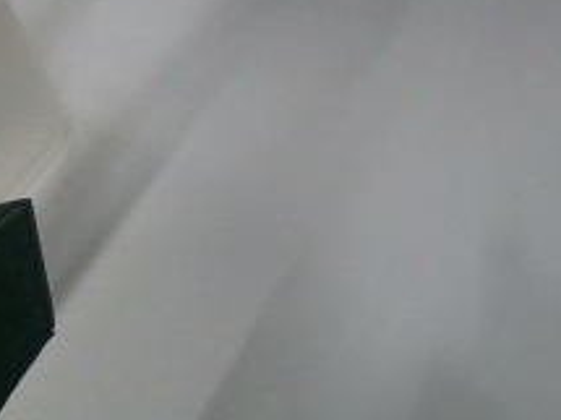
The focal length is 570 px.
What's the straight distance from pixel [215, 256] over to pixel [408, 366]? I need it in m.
0.058 m
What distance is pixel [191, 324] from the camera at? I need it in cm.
14.3 cm
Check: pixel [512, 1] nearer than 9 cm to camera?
no
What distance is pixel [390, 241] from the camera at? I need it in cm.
14.5 cm
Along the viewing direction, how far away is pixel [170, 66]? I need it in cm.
20.0 cm
